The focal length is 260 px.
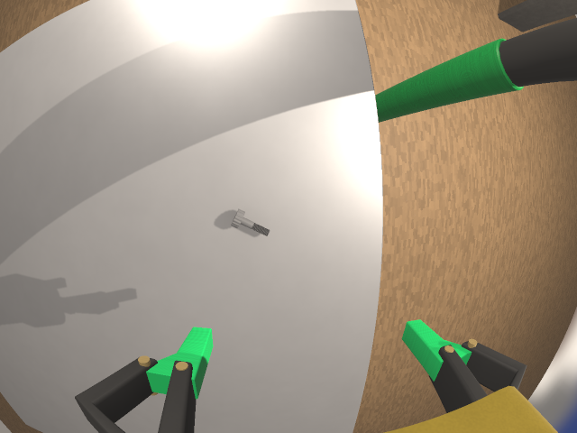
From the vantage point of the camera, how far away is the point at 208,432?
0.34 meters

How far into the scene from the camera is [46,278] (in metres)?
0.25

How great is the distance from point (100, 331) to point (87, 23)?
0.43m

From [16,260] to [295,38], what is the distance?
504mm

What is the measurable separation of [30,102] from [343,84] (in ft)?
1.35

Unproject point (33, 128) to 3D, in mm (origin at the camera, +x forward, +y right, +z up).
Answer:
(205, -331, 119)

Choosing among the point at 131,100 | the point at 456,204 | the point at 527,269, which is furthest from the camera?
the point at 527,269

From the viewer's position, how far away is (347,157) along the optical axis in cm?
27.3

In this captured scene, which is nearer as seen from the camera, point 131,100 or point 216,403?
point 131,100

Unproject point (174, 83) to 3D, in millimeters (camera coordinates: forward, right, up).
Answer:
(230, -118, 143)

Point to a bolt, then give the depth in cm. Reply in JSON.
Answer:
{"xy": [248, 223], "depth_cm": 25.9}

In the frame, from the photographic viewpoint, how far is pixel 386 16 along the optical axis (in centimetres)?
92.7

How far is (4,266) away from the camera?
0.752 feet

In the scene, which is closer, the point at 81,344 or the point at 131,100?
the point at 131,100

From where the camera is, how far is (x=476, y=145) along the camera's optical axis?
44.27 inches

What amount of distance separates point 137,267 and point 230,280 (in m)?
0.11

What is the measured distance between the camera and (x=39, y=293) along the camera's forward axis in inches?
9.81

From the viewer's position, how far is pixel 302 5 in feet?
0.75
